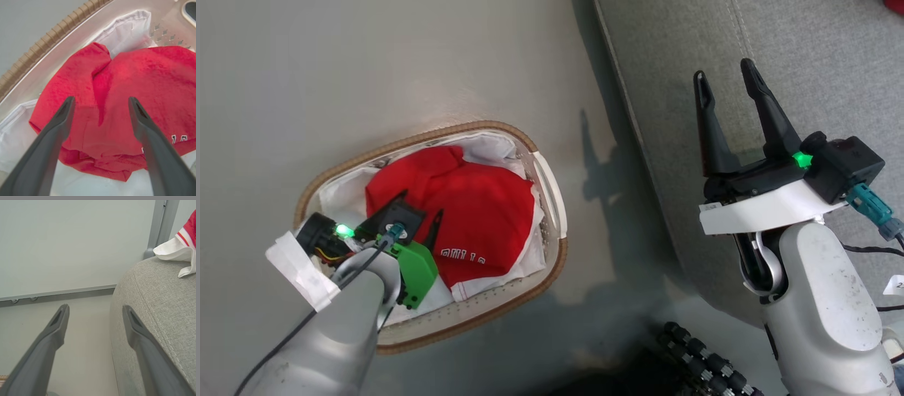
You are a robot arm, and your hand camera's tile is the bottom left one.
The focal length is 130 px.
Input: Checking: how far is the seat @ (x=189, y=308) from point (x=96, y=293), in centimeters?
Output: 56 cm
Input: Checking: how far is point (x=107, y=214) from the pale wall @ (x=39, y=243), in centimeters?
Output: 26 cm
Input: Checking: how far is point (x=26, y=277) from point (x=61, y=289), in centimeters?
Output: 16 cm
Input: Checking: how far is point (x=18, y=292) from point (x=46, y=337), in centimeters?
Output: 63 cm
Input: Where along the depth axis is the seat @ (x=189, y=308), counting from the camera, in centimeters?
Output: 16 cm
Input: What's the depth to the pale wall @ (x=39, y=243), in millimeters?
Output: 471 mm
